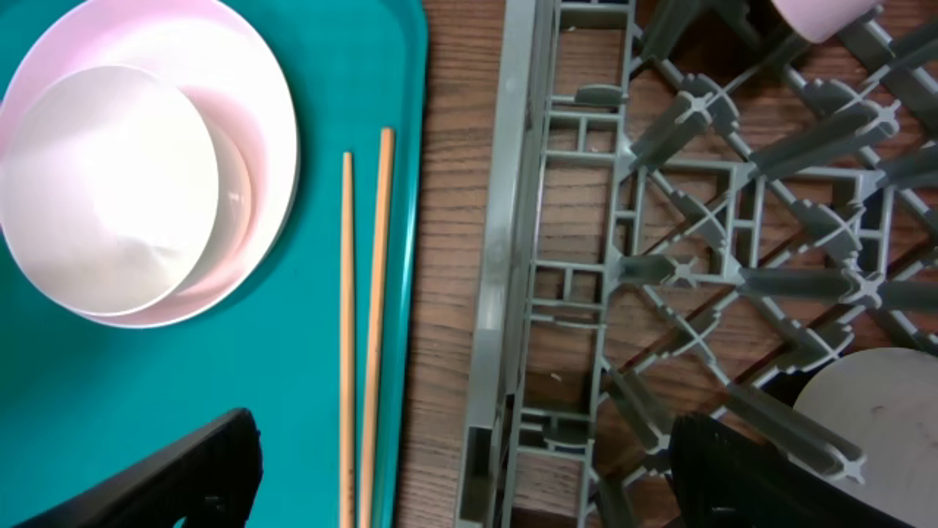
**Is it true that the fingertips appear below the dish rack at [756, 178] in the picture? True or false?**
true

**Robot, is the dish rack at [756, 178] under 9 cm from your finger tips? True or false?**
false

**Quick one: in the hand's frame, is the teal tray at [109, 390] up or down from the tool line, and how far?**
down by 11.2 cm

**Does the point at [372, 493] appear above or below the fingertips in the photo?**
below

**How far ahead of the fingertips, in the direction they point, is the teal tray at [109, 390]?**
14.6 cm

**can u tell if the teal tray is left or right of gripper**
left

